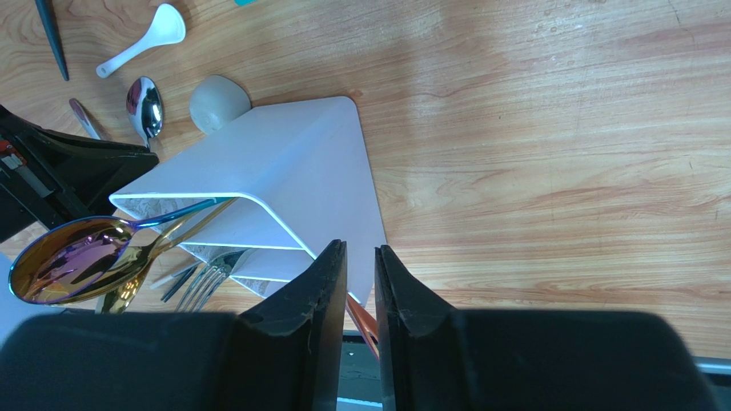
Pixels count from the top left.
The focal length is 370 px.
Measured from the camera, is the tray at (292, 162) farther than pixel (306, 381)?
yes

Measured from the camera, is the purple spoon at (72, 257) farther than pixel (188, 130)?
no

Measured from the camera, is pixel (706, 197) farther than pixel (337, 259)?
yes

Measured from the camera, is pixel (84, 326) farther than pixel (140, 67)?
no

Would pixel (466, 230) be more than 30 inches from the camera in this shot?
no

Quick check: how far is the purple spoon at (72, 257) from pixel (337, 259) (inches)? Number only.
5.8

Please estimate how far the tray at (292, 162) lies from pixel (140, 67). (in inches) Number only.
8.4

